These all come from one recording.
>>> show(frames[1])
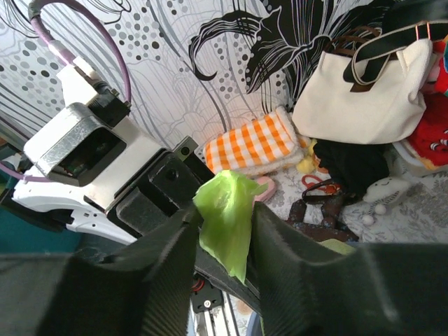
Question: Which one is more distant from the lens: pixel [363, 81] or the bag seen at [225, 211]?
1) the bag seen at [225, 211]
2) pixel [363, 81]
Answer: 2)

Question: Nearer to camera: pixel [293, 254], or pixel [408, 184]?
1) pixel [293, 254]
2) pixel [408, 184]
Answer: 1)

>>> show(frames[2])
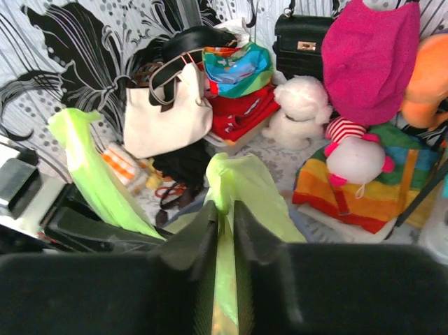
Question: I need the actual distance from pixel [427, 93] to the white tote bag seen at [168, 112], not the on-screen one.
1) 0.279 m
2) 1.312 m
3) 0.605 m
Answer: 3)

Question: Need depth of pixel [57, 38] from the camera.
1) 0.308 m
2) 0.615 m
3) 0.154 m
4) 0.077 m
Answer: 2)

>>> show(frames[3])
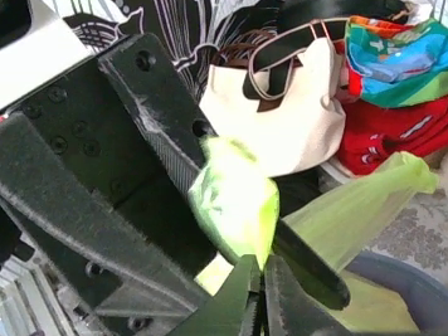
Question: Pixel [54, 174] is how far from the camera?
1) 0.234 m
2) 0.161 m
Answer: 2)

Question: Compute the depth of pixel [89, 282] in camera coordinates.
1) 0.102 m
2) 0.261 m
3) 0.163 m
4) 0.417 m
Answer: 3)

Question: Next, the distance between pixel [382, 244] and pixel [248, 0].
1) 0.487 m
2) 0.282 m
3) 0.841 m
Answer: 1)

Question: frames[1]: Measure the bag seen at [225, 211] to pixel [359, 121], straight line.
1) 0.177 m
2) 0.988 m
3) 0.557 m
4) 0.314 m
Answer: 3)

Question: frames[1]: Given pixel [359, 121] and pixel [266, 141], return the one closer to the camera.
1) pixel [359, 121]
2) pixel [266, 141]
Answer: 1)

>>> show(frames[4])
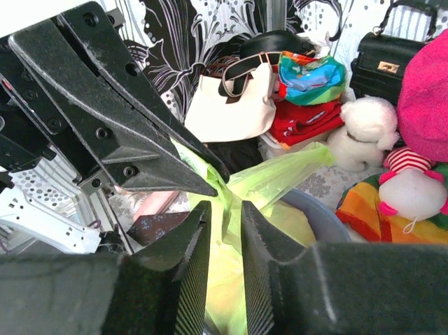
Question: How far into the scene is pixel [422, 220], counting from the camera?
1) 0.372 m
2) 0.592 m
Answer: 2)

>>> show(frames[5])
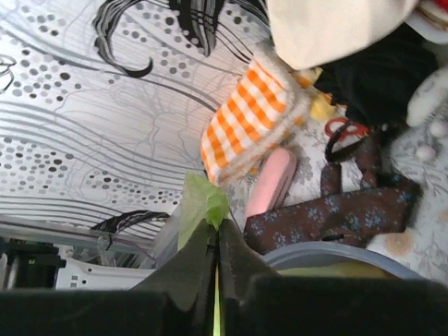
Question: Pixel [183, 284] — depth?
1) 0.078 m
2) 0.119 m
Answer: 1)

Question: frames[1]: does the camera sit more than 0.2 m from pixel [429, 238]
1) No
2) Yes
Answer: 2)

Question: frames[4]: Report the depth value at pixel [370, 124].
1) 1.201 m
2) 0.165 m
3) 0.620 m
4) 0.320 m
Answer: 3)

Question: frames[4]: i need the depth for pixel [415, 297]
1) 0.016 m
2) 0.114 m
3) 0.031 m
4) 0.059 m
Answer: 3)

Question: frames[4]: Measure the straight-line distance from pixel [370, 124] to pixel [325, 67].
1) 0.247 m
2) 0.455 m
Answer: 1)

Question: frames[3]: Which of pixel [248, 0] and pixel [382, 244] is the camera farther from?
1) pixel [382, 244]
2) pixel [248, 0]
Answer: 2)

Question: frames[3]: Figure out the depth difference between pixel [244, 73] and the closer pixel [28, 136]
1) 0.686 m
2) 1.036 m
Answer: 1)

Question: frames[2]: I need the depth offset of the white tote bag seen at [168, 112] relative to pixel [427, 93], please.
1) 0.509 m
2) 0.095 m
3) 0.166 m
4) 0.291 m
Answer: 4)

